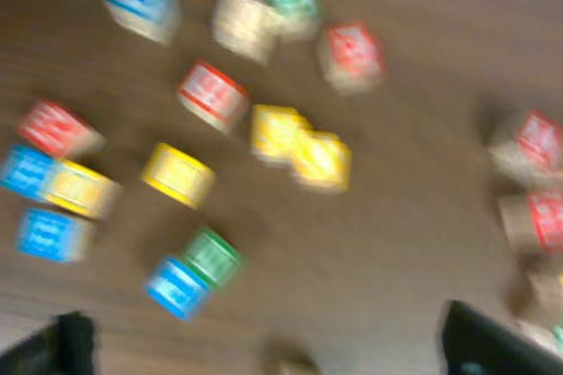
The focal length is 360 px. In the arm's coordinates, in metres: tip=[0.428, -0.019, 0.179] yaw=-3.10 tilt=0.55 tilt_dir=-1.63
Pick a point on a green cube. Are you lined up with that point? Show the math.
Green cube: at (212, 257)
Spot straight below the gripper: (239, 267)
Error right in the image ≈ -0.020 m
Error up in the image ≈ 0.010 m
Image right, in the arm's axes = (cos(yaw), sin(yaw)) = (cos(-3.10), sin(-3.10)) = (-0.999, -0.042)
Image up, in the arm's axes = (-sin(yaw), cos(yaw)) = (0.042, -0.999)
Move = error right × image right + error up × image up = -0.020 × (-0.999, -0.042) + 0.010 × (0.042, -0.999) = (0.020, -0.009) m
Goal = tip + move = (0.428, -0.019) + (0.020, -0.009) = (0.448, -0.028) m
Distance to move = √(0.020² + (-0.009)²) = 0.022 m
Lined up (within 0.02 m)? 0.022 ≥ 0.02, so no
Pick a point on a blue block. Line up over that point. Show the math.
Blue block: at (178, 288)
Spot straight below the gripper: (239, 267)
Error right in the image ≈ -0.043 m
Error up in the image ≈ -0.012 m
Image right, in the arm's axes = (cos(yaw), sin(yaw)) = (cos(-3.10), sin(-3.10)) = (-0.999, -0.042)
Image up, in the arm's axes = (-sin(yaw), cos(yaw)) = (0.042, -0.999)
Move = error right × image right + error up × image up = -0.043 × (-0.999, -0.042) + (-0.012) × (0.042, -0.999) = (0.042, 0.014) m
Goal = tip + move = (0.428, -0.019) + (0.042, 0.014) = (0.470, -0.005) m
Distance to move = √(0.042² + 0.014²) = 0.044 m
Lined up to begin with (within 0.02 m)? 0.044 ≥ 0.02, so no
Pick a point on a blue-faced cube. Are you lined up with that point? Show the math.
Blue-faced cube: at (56, 234)
Spot straight below the gripper: (239, 267)
Error right in the image ≈ -0.125 m
Error up in the image ≈ 0.024 m
Image right, in the arm's axes = (cos(yaw), sin(yaw)) = (cos(-3.10), sin(-3.10)) = (-0.999, -0.042)
Image up, in the arm's axes = (-sin(yaw), cos(yaw)) = (0.042, -0.999)
Move = error right × image right + error up × image up = -0.125 × (-0.999, -0.042) + 0.024 × (0.042, -0.999) = (0.126, -0.019) m
Goal = tip + move = (0.428, -0.019) + (0.126, -0.019) = (0.554, -0.038) m
Distance to move = √(0.126² + (-0.019)²) = 0.127 m
Lined up (within 0.02 m)? 0.127 ≥ 0.02, so no
